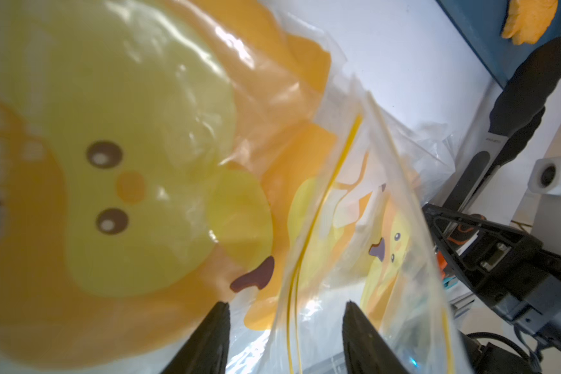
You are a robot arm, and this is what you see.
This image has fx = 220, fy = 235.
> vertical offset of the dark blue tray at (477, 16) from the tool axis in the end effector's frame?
It's 125 mm up in the gripper's frame.
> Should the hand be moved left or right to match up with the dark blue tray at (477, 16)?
Should be right.
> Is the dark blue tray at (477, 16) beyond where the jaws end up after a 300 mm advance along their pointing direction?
no
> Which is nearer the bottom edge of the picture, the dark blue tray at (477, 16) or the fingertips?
The fingertips are nearer the bottom of the picture than the dark blue tray at (477, 16).
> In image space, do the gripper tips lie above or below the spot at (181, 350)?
The gripper tips appear above the spot at (181, 350) in the image.
